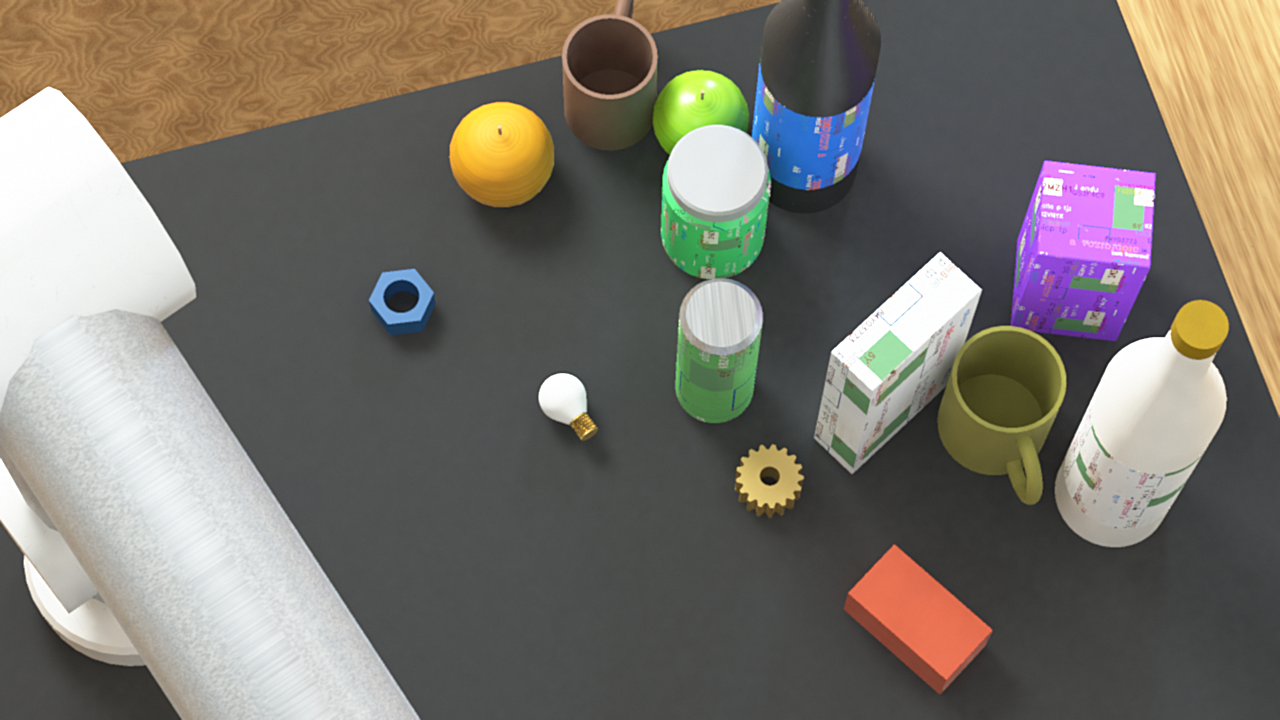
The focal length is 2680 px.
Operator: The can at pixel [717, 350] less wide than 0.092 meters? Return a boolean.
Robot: True
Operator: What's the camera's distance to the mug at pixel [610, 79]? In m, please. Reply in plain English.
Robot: The mug at pixel [610, 79] sits about 1.91 meters away.
